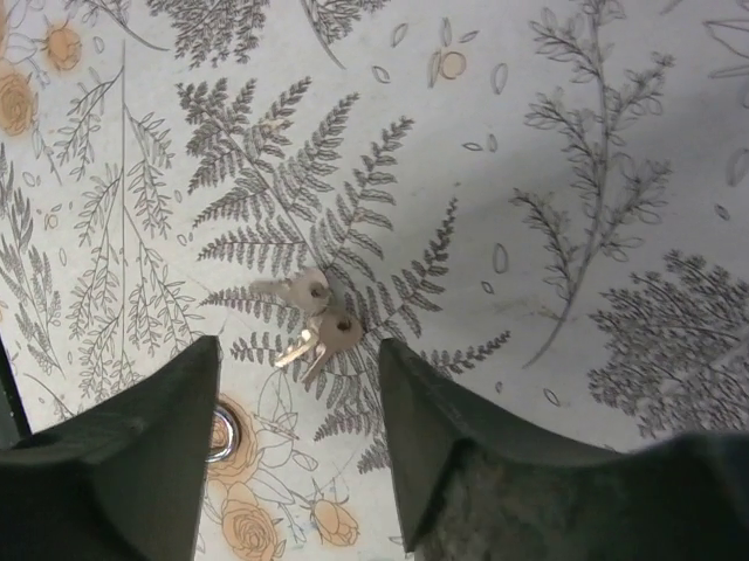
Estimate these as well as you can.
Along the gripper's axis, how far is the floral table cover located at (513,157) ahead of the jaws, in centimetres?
3.9 cm.
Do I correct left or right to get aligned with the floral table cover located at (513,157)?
Right.
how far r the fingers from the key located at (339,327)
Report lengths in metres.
Looks like 0.029 m.
